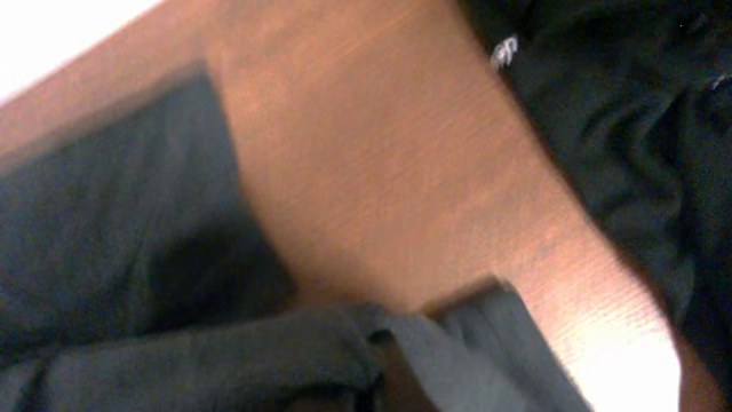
[request] Depth comparison between the point at column 162, row 64 and the point at column 487, row 348: which is farther?
[reply] point at column 162, row 64
[request] Measure how much further back the point at column 467, row 18 is relative to the point at column 691, row 185. Measure in centimeters.
[reply] 4.9
[request] How much distance separates the camera from the point at column 506, row 189? Measure in centimeters.
[reply] 24.0
[request] Could you tell me how far apart the point at column 691, row 185 and the point at column 467, row 18 really are? Measure in centimeters.
[reply] 18.2
